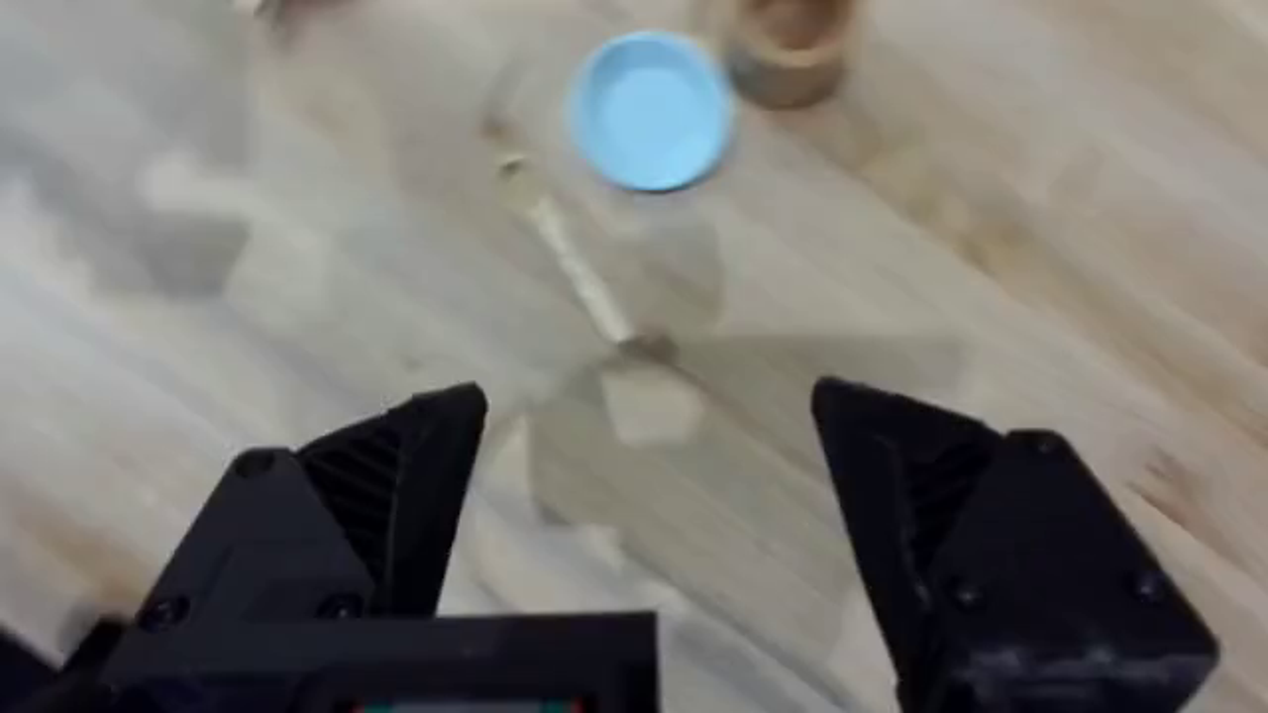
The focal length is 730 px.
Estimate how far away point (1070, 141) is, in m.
0.37
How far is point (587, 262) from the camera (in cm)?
37.3
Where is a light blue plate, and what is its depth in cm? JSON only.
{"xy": [648, 107], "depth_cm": 37.0}
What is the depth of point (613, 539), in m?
0.38
